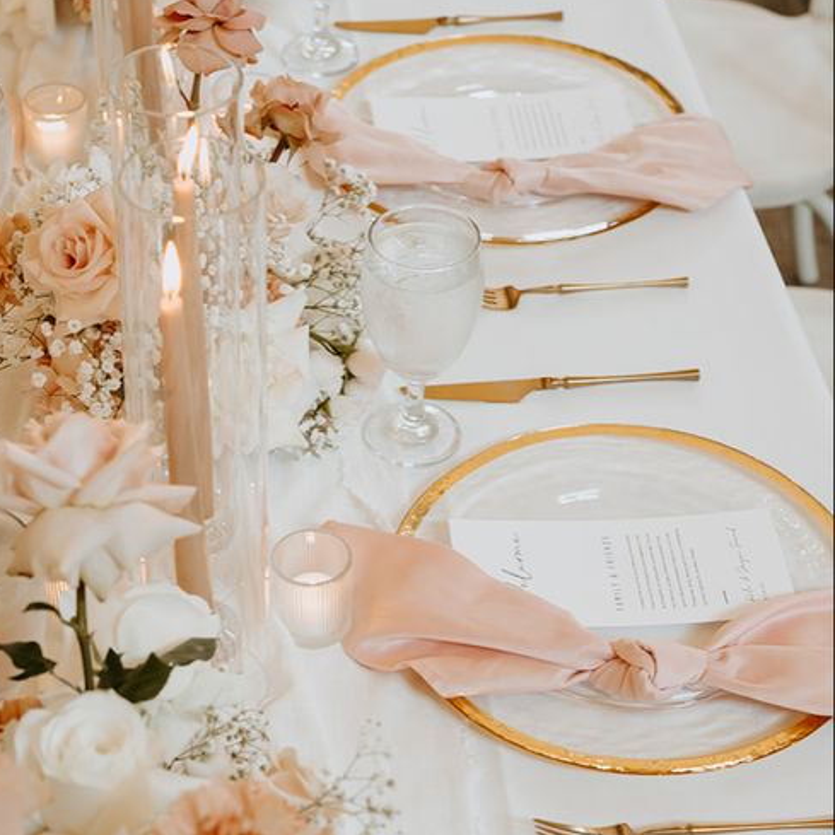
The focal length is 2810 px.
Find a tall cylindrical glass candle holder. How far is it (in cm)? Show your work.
Pixel: (200, 316)
Opposite edges: (161, 48), (238, 668)
Span in pixels = √((238 − 161)² + (668 − 48)²) = 625 px
True span ≈ 39.3 cm
Depth = focal length × true span / span in pixels = 2810 × 39.3 / 625 = 176.7 cm
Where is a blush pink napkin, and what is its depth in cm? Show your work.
Pixel: (608, 171)
Opposite edges: (306, 152), (748, 178)
Span in pixels = √((748 − 306)² + (178 − 152)²) = 443 px
True span ≈ 35.7 cm
Depth = focal length × true span / span in pixels = 2810 × 35.7 / 443 = 226.4 cm
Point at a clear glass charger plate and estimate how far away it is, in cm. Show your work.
Pixel: (514, 79)
Opposite edges: (383, 53), (653, 207)
Span in pixels = √((653 − 383)² + (207 − 53)²) = 311 px
True span ≈ 26.8 cm
Depth = focal length × true span / span in pixels = 2810 × 26.8 / 311 = 242.1 cm
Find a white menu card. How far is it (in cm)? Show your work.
Pixel: (634, 566)
Opposite edges: (451, 547), (788, 576)
Span in pixels = √((788 − 451)² + (576 − 547)²) = 338 px
True span ≈ 23.4 cm
Depth = focal length × true span / span in pixels = 2810 × 23.4 / 338 = 194.5 cm
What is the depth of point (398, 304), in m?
1.957
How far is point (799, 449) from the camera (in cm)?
203.5
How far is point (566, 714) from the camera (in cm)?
187.8
